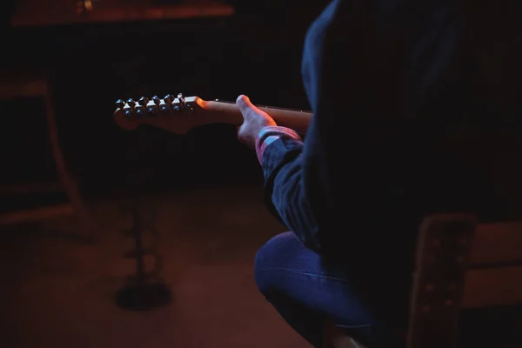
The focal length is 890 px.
larger camera distance the striped shirt cuff or the guitar: The guitar
range the guitar at [196, 114] to the guitar neck at [274, 112]: 0.20 metres
